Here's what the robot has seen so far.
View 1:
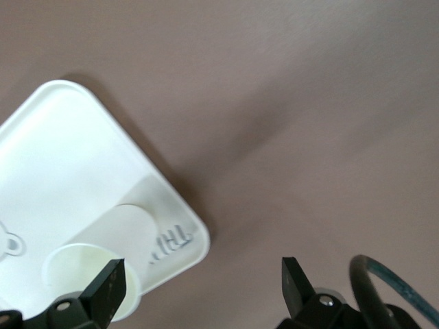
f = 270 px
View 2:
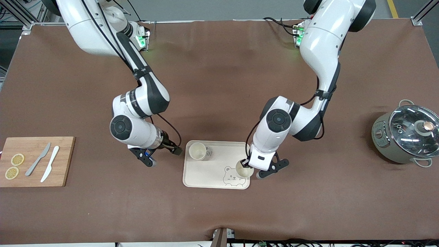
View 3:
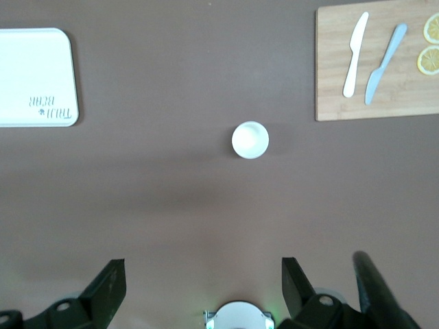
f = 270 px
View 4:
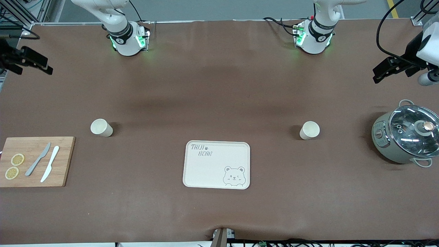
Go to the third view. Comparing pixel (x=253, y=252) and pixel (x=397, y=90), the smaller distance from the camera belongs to pixel (x=397, y=90).
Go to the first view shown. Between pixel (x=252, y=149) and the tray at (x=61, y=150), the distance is 18.4 centimetres.
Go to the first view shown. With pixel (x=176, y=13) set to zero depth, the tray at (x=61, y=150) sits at 4.3 centimetres.
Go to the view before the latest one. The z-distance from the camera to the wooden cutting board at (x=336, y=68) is 58.3 centimetres.
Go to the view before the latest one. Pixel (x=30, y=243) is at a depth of 72.4 centimetres.
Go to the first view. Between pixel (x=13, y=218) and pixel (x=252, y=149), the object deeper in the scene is pixel (x=13, y=218).
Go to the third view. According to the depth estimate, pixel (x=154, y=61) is 60.8 centimetres from the camera.
